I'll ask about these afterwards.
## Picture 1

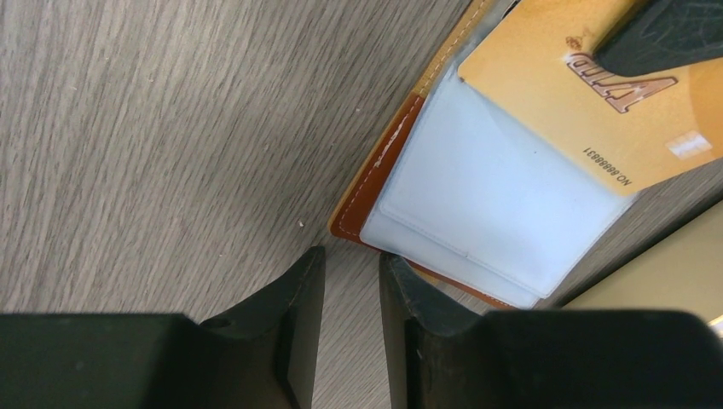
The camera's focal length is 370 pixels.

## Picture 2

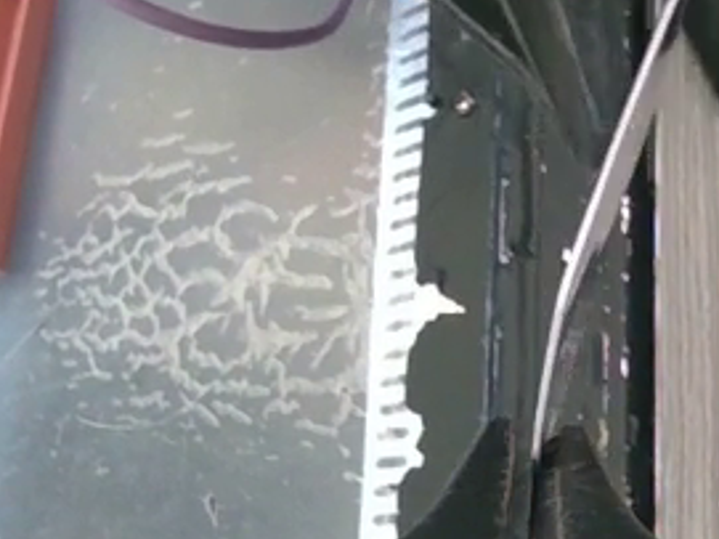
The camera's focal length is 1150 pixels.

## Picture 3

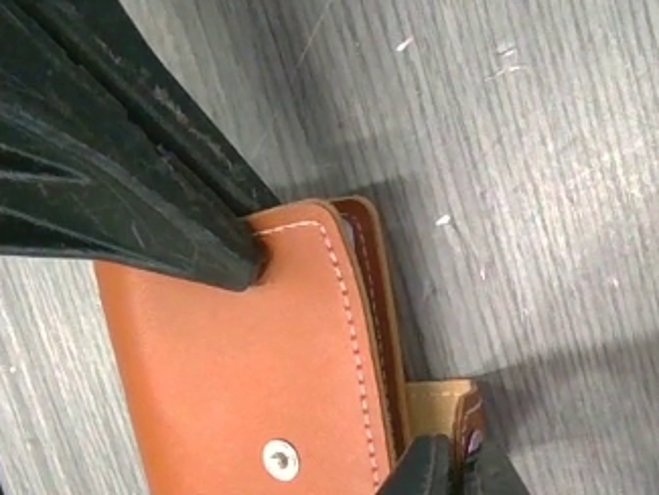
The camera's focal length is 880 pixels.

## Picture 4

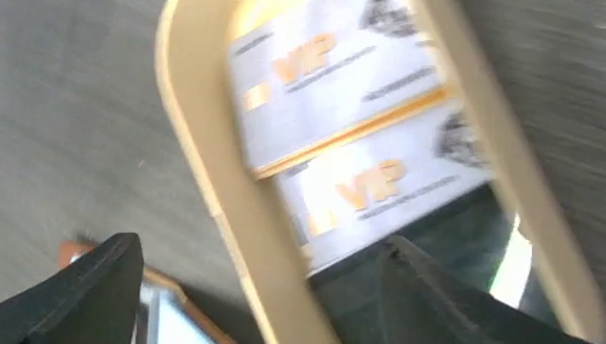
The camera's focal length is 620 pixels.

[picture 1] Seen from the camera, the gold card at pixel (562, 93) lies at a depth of 11 cm.
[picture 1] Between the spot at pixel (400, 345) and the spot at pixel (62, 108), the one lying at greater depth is the spot at pixel (62, 108).
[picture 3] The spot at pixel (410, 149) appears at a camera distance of 18 cm.
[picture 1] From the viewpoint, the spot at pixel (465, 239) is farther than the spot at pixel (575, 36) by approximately 4 cm.
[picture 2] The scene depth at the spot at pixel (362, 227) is 50 cm.
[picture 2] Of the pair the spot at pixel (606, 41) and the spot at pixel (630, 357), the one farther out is the spot at pixel (630, 357).
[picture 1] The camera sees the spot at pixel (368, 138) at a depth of 13 cm.
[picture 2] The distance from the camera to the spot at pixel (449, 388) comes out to 43 cm.
